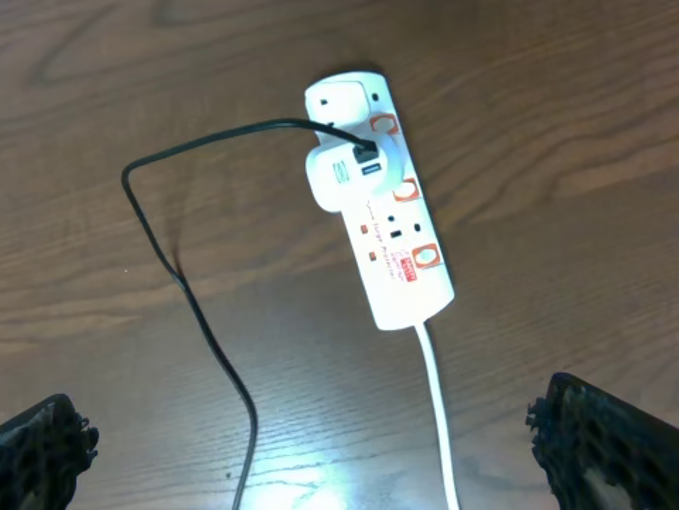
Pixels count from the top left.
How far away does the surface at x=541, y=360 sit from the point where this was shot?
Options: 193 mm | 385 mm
385 mm

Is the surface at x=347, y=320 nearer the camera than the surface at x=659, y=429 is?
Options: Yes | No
No

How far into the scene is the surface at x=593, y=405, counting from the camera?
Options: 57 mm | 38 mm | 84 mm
84 mm

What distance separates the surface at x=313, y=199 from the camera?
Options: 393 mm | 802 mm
393 mm

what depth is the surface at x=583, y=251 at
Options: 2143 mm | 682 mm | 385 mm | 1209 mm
385 mm

